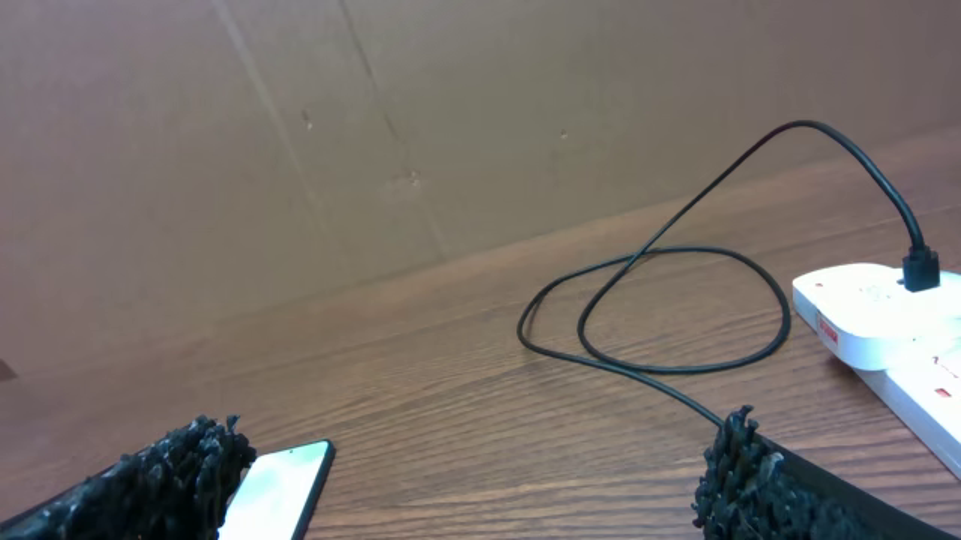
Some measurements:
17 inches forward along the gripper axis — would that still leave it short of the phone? No.
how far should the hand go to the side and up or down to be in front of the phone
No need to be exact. Slide 6 inches to the left and 9 inches down.
